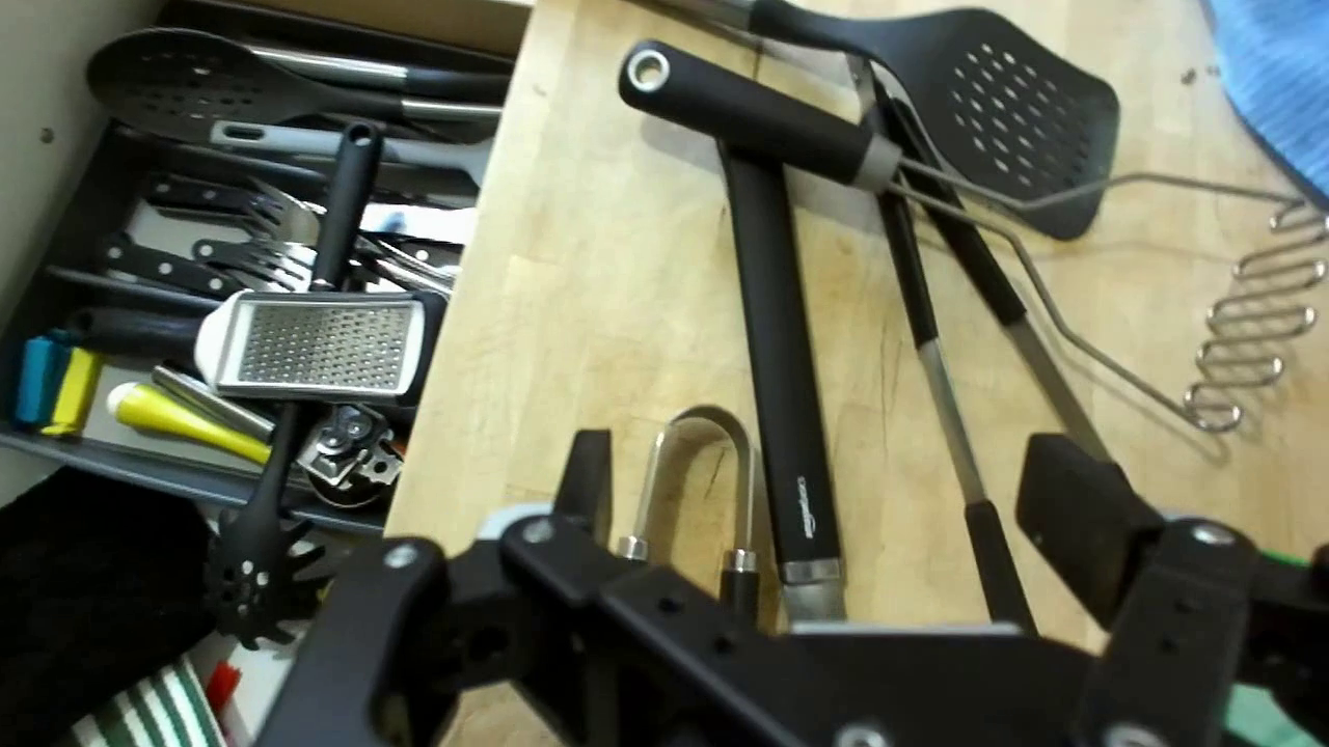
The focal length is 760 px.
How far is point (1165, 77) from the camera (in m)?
0.40
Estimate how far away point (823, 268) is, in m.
0.36
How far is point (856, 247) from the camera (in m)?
0.36
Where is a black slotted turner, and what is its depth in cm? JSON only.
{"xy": [1018, 112], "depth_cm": 37.6}
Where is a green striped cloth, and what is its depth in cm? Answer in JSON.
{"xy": [159, 701], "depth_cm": 43.3}
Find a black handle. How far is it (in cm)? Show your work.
Location: (805, 525)
Edge pixels: (754, 157), (809, 561)
Size in the image = sqrt((809 - 754)^2 + (561 - 157)^2) = 408 px
True size: about 18.4 cm
Distance from the camera = focal length * true size / size in the image = 760 * 18.4 / 408 = 34.3 cm
